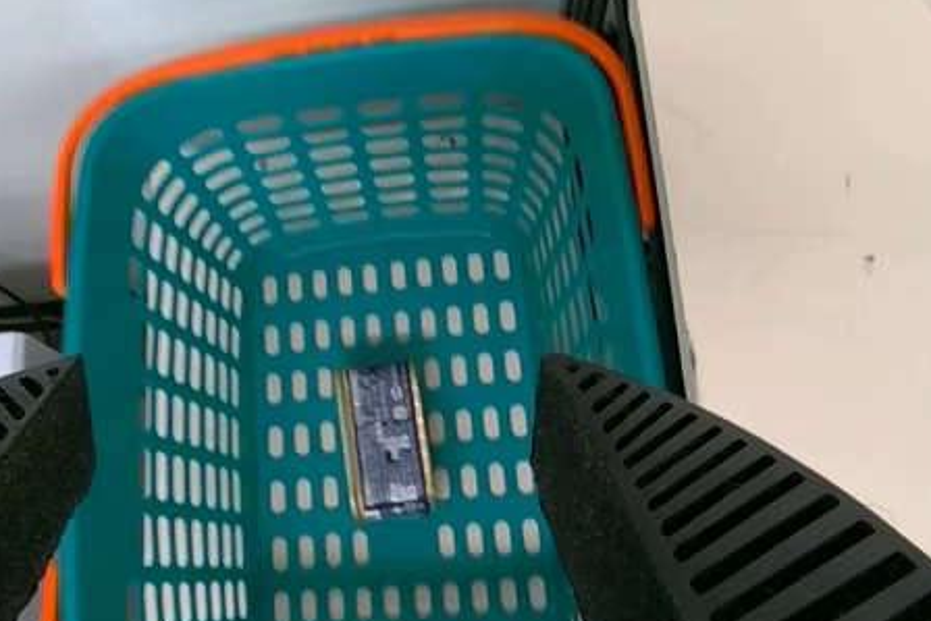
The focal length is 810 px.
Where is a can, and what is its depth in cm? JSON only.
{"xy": [387, 441], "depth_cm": 49.0}
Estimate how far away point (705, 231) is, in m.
0.324
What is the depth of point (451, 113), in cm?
45.9
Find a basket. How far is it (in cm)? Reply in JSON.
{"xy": [113, 514], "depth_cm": 38.2}
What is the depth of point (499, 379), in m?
0.544
